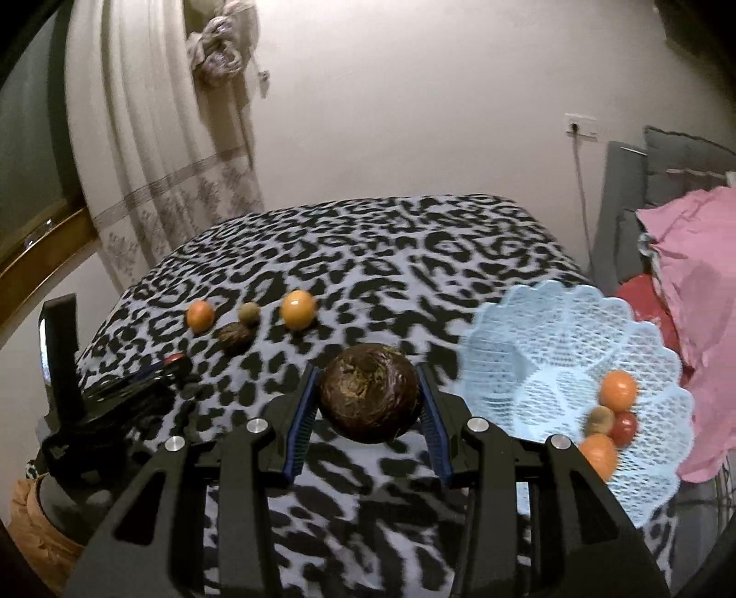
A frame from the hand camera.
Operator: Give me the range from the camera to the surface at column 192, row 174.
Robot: 86.6 cm, roughly.
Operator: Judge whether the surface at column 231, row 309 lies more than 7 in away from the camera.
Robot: Yes
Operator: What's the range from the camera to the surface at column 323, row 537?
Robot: 13.6 cm or so.
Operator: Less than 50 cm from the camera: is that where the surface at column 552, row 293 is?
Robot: Yes
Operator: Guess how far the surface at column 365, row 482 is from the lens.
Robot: That's 17.0 cm.
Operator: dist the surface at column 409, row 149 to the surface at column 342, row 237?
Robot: Around 84.3 cm, point to point.
